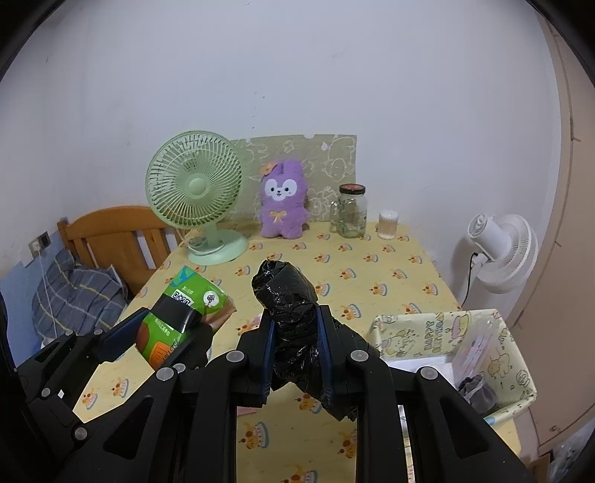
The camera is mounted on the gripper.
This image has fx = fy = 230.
1. To end up at the purple plush bunny, should the open yellow patterned fabric box located at (428, 331) be nudged left or right?
left
2. With the open yellow patterned fabric box located at (428, 331) as the goal, is the required motion of the pale green desk fan to the left or to the right in the image?
right
3. Moving the open yellow patterned fabric box located at (428, 331) toward the pale green desk fan: up or down, as seen in the picture?
up
